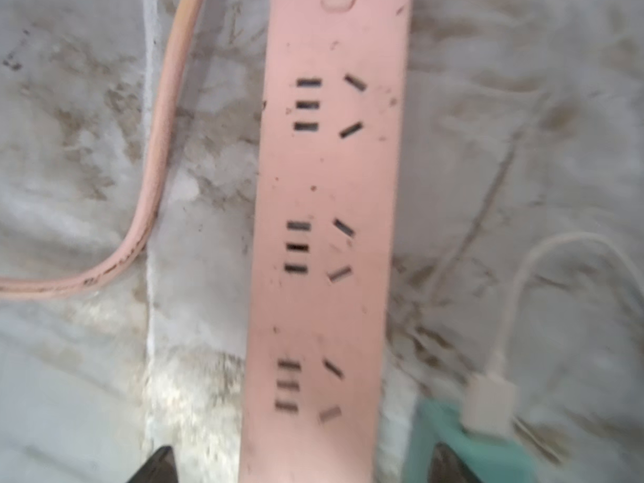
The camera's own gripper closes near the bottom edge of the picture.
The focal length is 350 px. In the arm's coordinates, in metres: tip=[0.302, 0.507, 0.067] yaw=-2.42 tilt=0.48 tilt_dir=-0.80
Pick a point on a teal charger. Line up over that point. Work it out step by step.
Teal charger: at (495, 458)
Spot straight below the gripper: (307, 432)
Offset right in the picture ~ 0.056 m
Offset up in the picture ~ -0.004 m
Picture right, in the arm's axes = (cos(yaw), sin(yaw)) = (cos(-2.42), sin(-2.42)) = (-0.751, -0.661)
Picture up, in the arm's axes = (-sin(yaw), cos(yaw)) = (0.661, -0.751)
Move = offset right * picture right + offset up * picture up = 0.056 * (-0.751, -0.661) + (-0.004) * (0.661, -0.751) = (-0.045, -0.034) m
New position = tip + move = (0.302, 0.507) + (-0.045, -0.034) = (0.257, 0.473) m
Distance to move = sqrt((-0.045)**2 + (-0.034)**2) = 0.056 m
Lined up before moving (within 0.02 m)? 0.056 >= 0.02, so no
